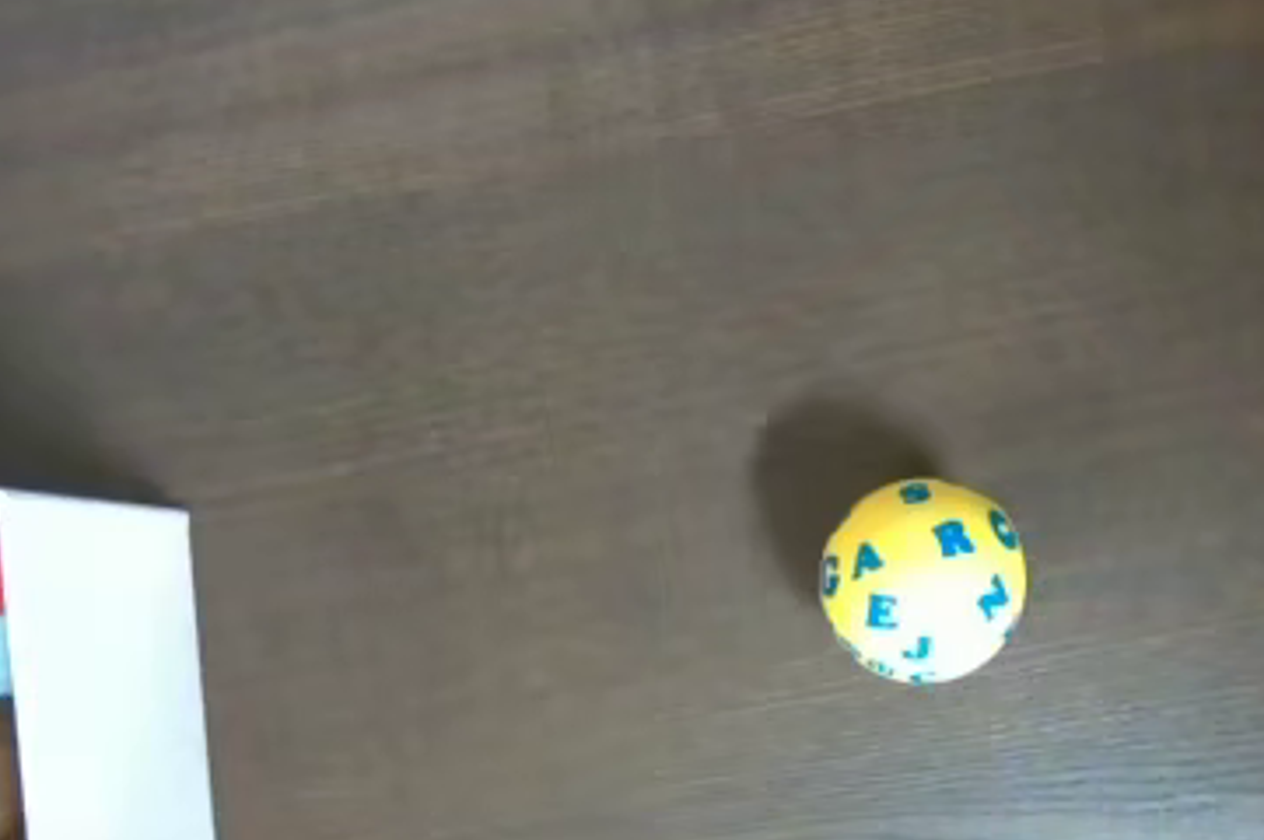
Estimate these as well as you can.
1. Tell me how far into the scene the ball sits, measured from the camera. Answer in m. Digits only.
0.345
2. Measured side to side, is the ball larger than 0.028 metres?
yes
